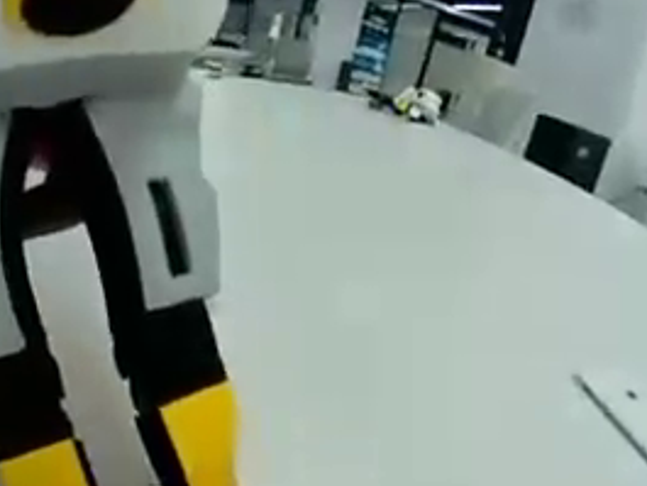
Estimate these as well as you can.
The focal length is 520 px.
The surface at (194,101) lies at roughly 13.8 cm from the camera.
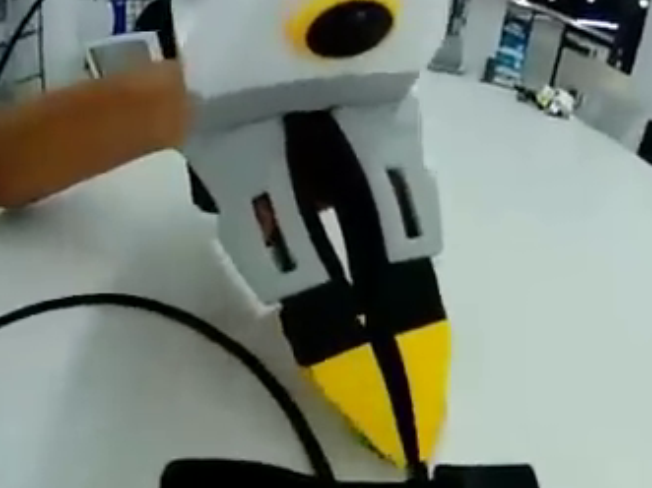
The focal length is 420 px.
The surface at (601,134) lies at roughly 113.8 cm from the camera.
